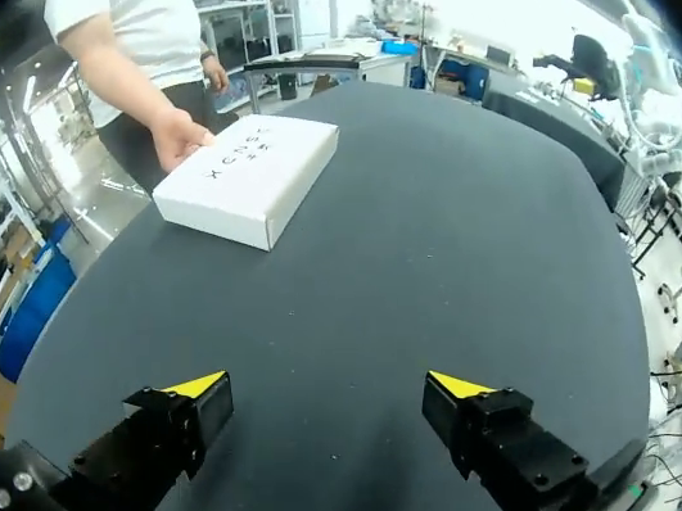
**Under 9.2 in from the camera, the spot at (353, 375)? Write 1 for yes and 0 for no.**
1

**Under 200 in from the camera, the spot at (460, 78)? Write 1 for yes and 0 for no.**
1

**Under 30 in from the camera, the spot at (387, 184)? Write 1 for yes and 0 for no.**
1

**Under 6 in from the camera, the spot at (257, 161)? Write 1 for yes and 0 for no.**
0

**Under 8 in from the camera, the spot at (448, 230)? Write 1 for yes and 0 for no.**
0

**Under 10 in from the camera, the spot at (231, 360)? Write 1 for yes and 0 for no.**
1

